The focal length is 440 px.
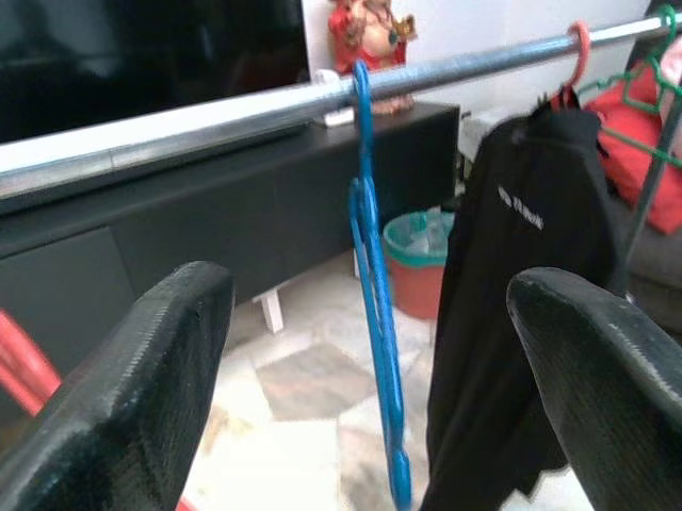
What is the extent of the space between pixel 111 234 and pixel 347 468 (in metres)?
0.68

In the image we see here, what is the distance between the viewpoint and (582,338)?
2.91 inches

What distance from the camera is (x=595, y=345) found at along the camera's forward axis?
0.07 m

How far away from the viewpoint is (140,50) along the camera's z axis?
3.078ft

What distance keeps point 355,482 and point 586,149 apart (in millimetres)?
781

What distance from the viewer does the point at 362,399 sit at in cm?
105.2

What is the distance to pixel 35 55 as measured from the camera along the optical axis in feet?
2.77

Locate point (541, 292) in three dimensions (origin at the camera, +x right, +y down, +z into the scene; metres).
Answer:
(0.040, 0.008, 0.089)

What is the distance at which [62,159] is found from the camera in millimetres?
209

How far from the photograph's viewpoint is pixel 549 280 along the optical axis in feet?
0.30

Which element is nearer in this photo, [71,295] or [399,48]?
[71,295]

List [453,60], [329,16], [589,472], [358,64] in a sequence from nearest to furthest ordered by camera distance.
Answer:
[589,472] → [358,64] → [453,60] → [329,16]

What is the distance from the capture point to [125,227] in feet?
2.74

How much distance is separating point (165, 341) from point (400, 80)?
0.29m

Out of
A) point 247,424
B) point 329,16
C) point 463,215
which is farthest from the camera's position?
point 329,16

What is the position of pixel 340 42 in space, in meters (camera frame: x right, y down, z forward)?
(-0.023, -0.647, 1.303)

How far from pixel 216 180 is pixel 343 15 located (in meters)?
0.71

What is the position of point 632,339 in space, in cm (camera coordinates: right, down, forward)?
(4.4, 1.3, 6.7)

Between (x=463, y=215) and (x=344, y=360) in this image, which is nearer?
(x=463, y=215)

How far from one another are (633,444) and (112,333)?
0.08m

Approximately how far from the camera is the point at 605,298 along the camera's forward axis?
0.257ft

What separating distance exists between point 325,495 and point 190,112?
0.85m

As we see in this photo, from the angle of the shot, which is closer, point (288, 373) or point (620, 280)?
point (620, 280)
